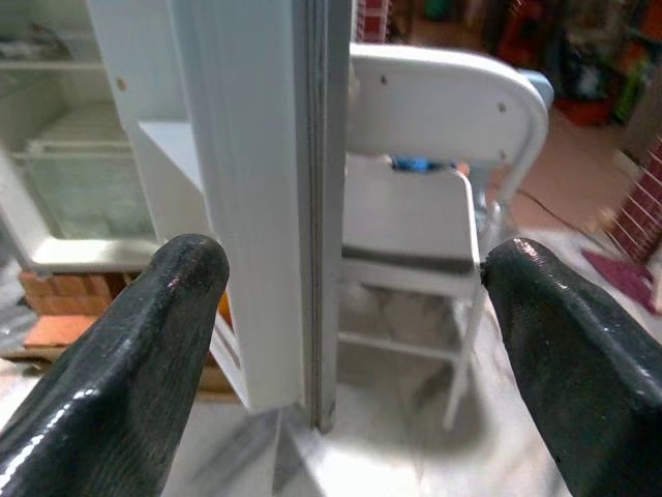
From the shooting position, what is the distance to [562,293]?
0.074m

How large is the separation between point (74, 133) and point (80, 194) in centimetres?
14.7

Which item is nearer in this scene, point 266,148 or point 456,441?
point 266,148

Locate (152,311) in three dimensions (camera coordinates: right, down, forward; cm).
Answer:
(-2.9, 1.1, 6.7)

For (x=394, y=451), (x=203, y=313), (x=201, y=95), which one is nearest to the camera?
(x=203, y=313)

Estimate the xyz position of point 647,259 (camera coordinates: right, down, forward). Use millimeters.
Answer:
(995, 48, 1305)

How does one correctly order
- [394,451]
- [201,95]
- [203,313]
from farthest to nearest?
[394,451], [201,95], [203,313]

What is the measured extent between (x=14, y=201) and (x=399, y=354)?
92.4 cm

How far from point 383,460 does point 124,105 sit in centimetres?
78.4

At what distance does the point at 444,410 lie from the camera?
913mm

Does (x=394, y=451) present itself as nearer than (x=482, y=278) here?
No

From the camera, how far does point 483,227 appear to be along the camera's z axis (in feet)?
2.432

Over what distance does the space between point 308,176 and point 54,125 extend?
0.784 meters

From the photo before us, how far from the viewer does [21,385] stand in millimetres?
953

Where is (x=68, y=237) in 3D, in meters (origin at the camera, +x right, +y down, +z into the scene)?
(-0.627, -0.015, 0.987)

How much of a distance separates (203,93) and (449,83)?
30.4cm

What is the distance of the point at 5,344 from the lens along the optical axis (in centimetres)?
106.0

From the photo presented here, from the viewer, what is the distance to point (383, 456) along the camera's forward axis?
0.839 m

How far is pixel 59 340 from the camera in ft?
3.162

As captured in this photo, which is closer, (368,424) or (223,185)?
(223,185)

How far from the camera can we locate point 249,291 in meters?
0.427

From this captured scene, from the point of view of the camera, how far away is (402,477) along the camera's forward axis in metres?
0.809

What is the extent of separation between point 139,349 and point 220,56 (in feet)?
0.883
